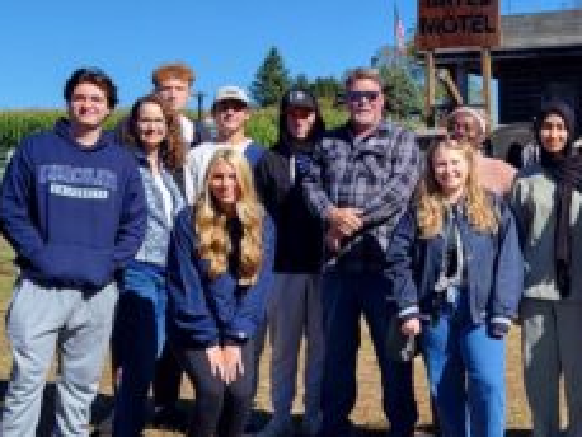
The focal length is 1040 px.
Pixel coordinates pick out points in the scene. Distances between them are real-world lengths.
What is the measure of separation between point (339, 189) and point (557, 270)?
48.7 inches

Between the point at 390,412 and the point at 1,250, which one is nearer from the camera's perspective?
the point at 390,412

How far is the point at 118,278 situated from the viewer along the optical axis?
4989 millimetres

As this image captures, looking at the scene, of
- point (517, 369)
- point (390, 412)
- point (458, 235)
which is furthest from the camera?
point (517, 369)

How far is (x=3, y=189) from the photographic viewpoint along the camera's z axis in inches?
183

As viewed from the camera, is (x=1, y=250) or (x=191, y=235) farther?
(x=1, y=250)

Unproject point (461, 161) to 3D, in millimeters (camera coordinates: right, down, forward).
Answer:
(740, -248, 4504)

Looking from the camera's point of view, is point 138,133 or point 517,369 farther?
point 517,369

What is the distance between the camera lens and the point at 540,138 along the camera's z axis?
452 cm

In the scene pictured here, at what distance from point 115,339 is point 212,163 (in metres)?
1.15

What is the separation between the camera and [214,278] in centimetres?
468

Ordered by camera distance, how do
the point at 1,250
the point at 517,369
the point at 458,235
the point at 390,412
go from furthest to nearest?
the point at 1,250 → the point at 517,369 → the point at 390,412 → the point at 458,235

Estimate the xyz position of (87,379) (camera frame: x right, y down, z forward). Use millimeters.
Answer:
(-877, 711, 4921)

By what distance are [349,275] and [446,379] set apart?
84 centimetres

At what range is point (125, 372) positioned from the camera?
17.6 feet

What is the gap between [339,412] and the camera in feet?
17.8

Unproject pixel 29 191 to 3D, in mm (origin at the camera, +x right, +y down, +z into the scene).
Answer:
(-1088, -120, 4721)

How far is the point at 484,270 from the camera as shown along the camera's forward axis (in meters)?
4.38

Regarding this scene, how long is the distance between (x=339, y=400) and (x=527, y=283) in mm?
1368

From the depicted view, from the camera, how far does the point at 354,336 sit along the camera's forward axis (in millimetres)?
5355

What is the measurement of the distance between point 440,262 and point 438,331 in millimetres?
320

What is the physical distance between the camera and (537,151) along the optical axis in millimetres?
4703

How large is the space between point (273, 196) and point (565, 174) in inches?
59.9
